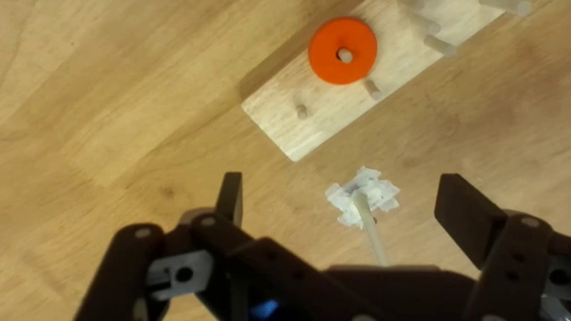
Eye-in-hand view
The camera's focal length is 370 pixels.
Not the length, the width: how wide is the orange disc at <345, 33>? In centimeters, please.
I'd say 3.7 centimeters.
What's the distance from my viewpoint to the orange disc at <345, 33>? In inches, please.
Somewhere near 7.8 inches.
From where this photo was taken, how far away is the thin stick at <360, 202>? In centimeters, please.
26.3 centimeters.
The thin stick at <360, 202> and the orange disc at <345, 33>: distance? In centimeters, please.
It comes to 12.3 centimeters.
